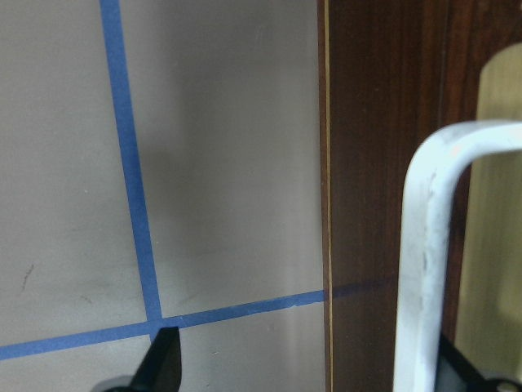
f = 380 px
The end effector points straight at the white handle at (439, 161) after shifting 0.035m right and 0.073m up.
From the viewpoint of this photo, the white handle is 0.102m away.
